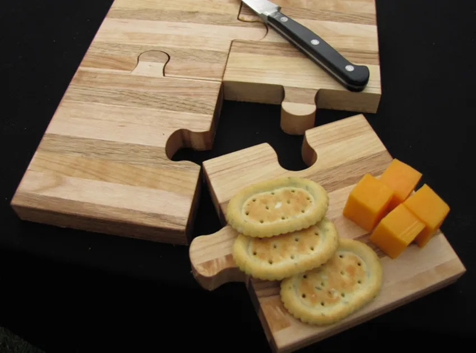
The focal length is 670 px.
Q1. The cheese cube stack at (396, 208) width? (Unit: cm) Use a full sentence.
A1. The width across the cheese cube stack at (396, 208) works out to 5.4 cm.

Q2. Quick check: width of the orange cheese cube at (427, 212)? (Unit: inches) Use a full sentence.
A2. Side to side, the width of the orange cheese cube at (427, 212) is about 1.0 in.

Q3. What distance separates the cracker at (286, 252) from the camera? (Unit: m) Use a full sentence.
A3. The cracker at (286, 252) appears at a camera distance of 0.394 m.

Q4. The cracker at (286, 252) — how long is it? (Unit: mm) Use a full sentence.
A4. The estimated length of the cracker at (286, 252) is 61 mm.

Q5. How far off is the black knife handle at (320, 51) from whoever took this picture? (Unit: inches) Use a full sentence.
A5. The black knife handle at (320, 51) appears at a camera distance of 19.7 in.

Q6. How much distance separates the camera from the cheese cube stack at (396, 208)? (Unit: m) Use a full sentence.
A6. The camera sees the cheese cube stack at (396, 208) at a depth of 0.404 m.

